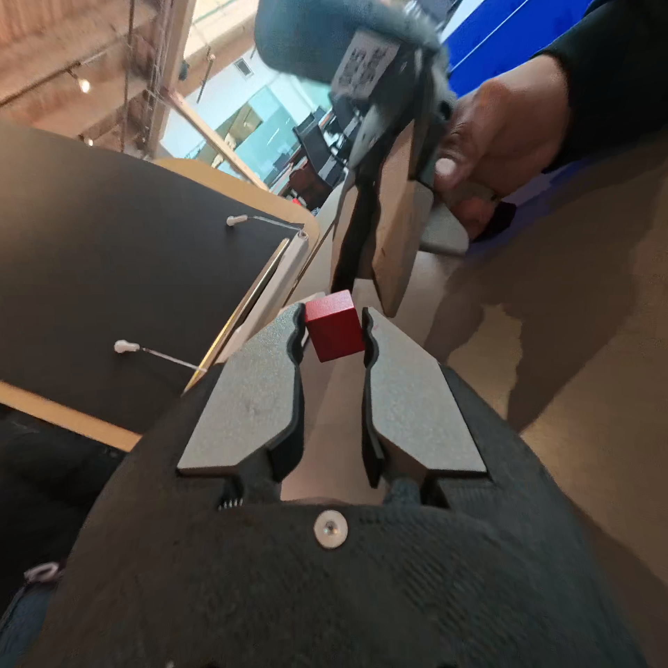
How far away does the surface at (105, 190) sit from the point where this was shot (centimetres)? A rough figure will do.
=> 33
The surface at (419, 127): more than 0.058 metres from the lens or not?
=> yes
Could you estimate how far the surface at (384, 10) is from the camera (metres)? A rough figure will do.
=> 0.16
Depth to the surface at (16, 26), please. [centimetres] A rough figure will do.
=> 280
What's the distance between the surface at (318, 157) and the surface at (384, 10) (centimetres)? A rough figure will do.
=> 280
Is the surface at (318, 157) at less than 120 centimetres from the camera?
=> no
